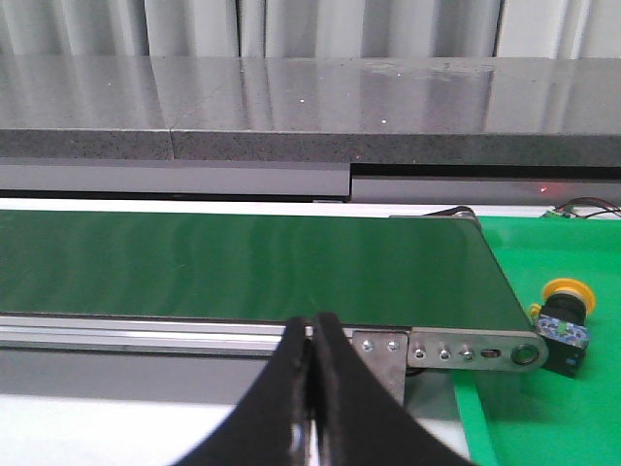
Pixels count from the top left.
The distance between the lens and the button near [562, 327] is 13.6 inches.
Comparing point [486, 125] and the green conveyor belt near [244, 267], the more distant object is point [486, 125].
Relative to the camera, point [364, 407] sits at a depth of 3.0 inches.
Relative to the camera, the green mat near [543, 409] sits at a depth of 12.5 inches.
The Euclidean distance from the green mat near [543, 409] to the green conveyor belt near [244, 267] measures 8.9 inches.
